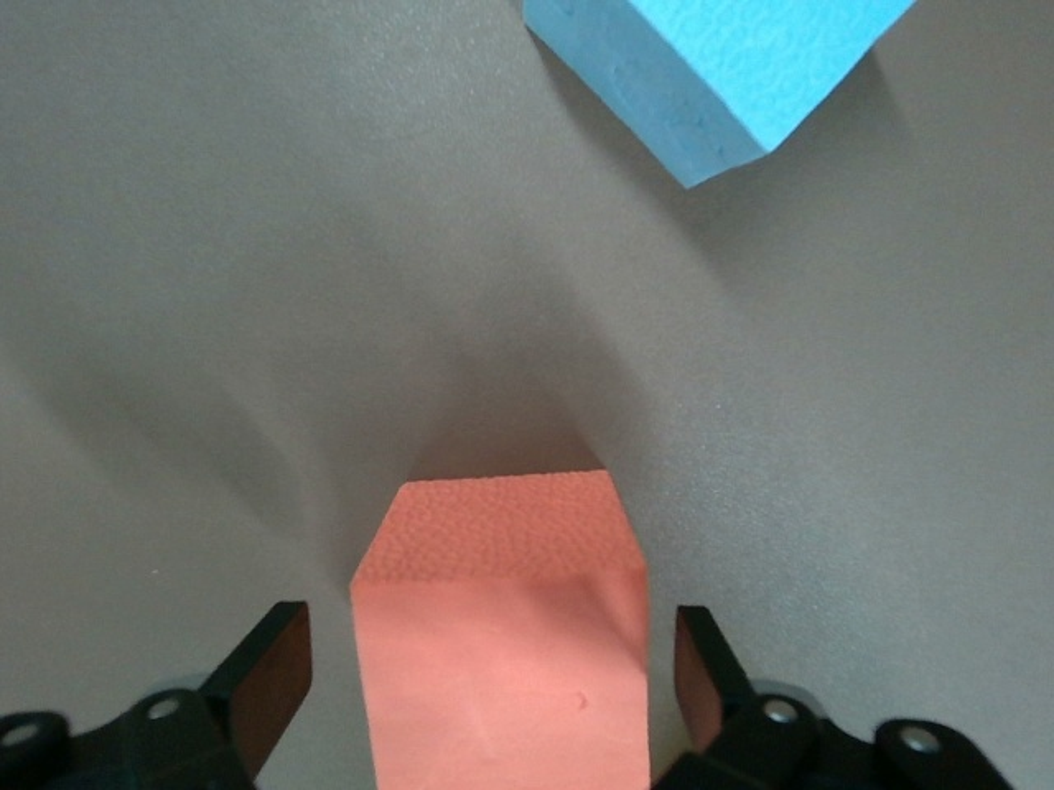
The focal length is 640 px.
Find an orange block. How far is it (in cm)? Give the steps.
Location: (503, 644)
Opposite edges: (355, 633), (648, 630)
Size in pixels = sqrt((648 - 355)^2 + (633 - 630)^2) = 293 px
Physical size ≈ 6.0 cm
Distance = focal length * physical size / size in pixels = 640 * 6.0 / 293 = 13.1 cm
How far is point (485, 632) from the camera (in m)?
0.130
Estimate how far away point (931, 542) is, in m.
0.188
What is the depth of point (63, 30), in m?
0.159
